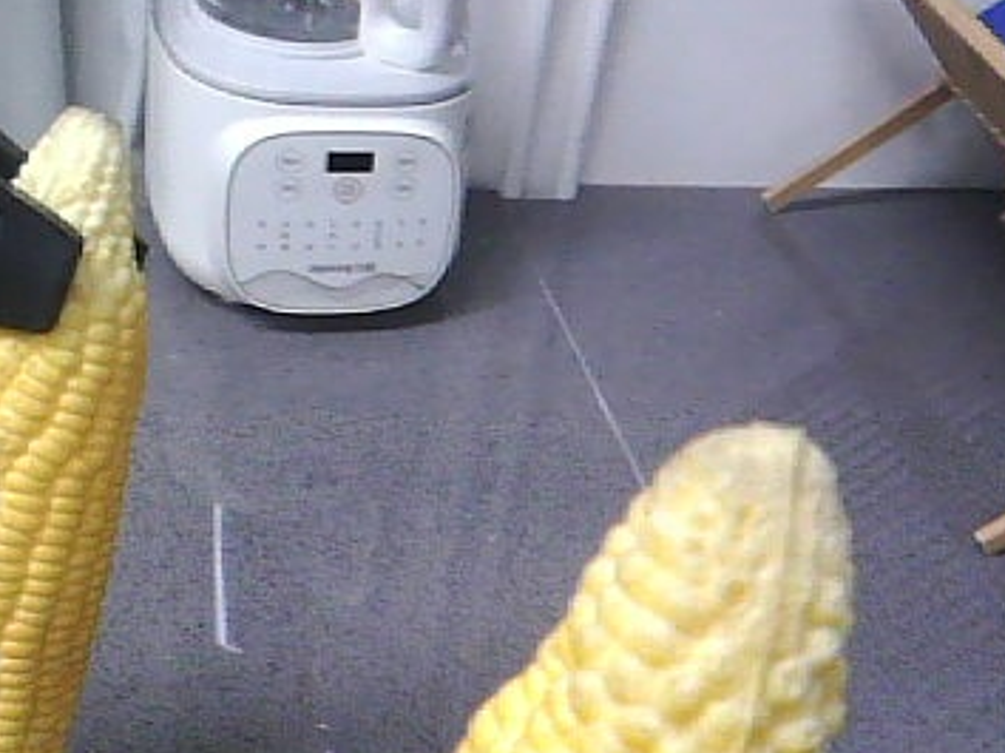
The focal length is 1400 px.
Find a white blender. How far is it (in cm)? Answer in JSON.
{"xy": [305, 89], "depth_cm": 83.4}
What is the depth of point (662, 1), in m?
1.080
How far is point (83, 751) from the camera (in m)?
0.654
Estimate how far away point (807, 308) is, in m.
1.087
